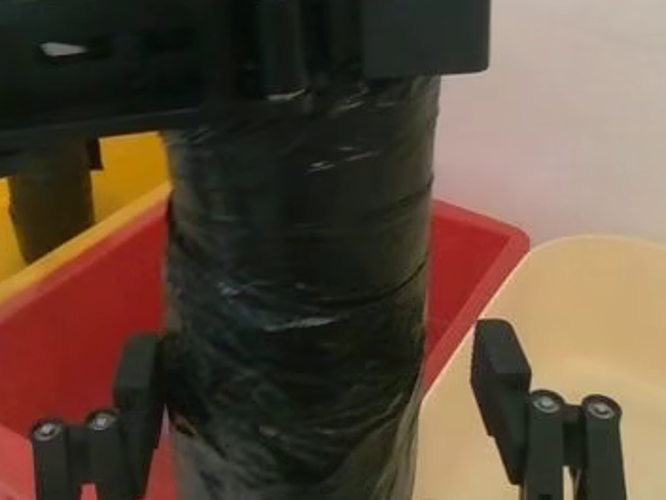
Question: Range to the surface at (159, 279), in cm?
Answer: 39.0 centimetres.

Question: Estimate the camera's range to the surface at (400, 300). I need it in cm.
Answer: 13.9 centimetres.

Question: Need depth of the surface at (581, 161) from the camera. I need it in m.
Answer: 0.421 metres.

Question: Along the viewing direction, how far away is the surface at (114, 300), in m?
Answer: 0.363 metres.

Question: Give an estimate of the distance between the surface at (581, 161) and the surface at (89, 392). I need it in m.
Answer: 0.290 metres.

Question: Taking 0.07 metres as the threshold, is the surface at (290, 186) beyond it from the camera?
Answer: Yes.

